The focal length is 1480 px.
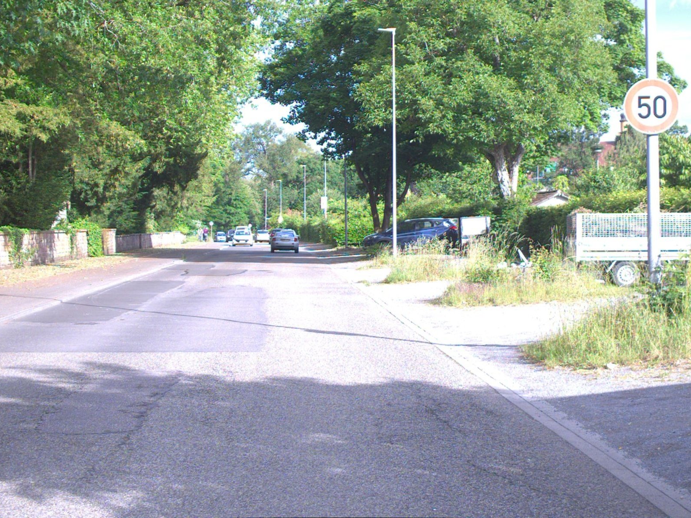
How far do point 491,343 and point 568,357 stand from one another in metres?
2.60

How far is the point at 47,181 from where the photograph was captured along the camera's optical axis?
57.5 m

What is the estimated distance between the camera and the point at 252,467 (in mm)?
8257

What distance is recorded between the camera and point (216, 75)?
46.6 meters

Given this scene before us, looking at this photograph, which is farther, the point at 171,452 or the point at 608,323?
the point at 608,323

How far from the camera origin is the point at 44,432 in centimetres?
944

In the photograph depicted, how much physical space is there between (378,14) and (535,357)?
1891 inches

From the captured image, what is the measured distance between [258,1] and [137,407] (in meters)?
34.5

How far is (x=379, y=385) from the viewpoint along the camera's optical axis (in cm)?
1270

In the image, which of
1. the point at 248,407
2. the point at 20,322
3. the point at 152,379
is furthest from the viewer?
the point at 20,322

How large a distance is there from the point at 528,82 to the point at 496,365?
39968 millimetres

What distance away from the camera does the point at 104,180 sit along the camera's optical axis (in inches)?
2829

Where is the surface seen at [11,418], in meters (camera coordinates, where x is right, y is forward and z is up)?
(-2.31, 10.23, -1.10)

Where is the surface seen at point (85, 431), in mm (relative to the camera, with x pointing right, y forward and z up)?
(-1710, 9735, -1130)

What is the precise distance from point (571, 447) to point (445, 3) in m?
49.4

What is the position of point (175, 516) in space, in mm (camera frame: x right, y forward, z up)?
(-796, 6954, -1200)

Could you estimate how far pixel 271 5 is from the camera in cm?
4514

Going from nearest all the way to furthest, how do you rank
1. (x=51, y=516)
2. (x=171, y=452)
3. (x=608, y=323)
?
(x=51, y=516)
(x=171, y=452)
(x=608, y=323)

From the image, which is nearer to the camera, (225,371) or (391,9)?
(225,371)

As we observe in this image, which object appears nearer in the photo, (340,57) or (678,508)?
(678,508)

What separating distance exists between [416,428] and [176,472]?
2.46 metres

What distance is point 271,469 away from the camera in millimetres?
8180

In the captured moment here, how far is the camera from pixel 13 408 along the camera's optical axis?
420 inches
